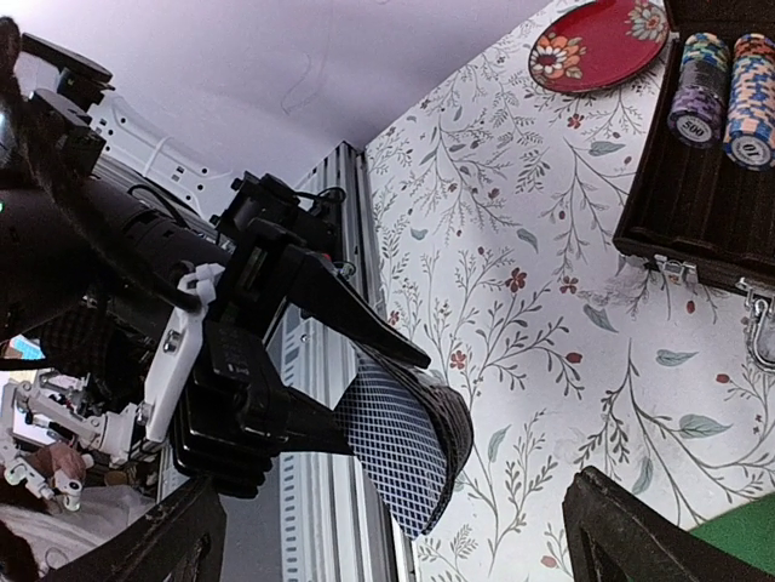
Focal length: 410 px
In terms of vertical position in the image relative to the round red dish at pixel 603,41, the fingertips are further down.
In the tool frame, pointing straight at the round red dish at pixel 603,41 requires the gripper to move up.
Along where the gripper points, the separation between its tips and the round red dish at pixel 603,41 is 13 inches.
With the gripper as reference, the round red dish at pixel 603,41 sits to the right.
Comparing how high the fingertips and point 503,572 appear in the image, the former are higher.
